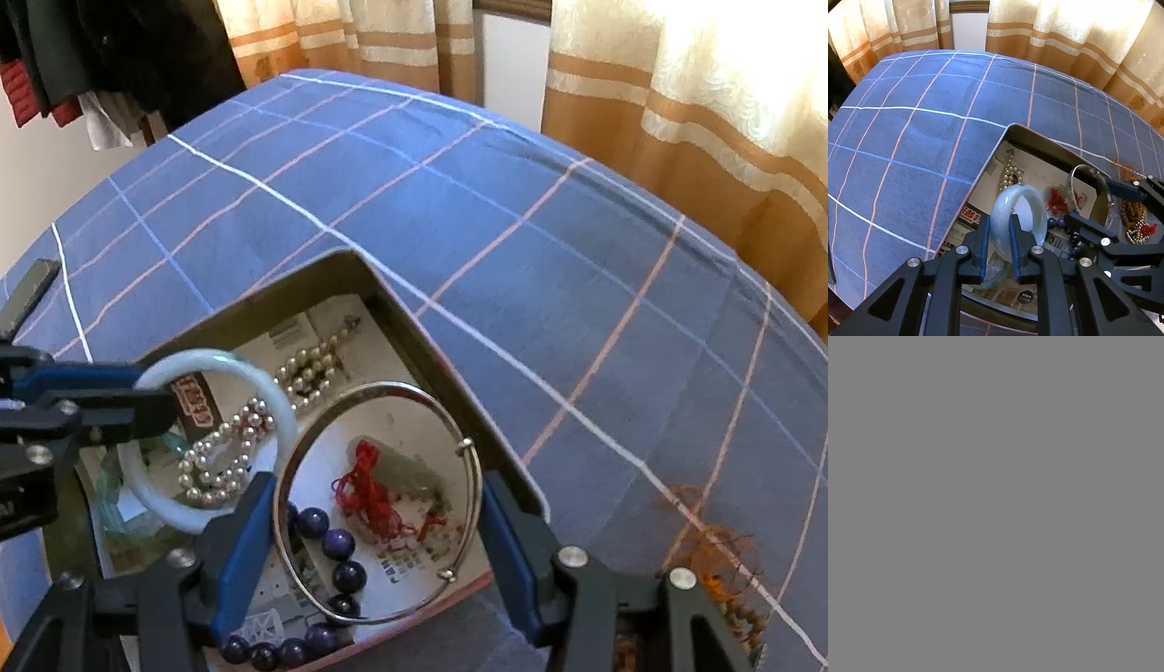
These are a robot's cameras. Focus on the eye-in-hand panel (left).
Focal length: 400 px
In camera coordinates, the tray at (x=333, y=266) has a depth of 19 centimetres.
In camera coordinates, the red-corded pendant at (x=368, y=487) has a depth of 15 centimetres.
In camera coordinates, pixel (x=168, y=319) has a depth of 22 centimetres.
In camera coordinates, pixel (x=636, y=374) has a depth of 19 centimetres.
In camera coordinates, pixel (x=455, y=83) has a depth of 66 centimetres.
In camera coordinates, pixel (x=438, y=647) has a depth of 12 centimetres.
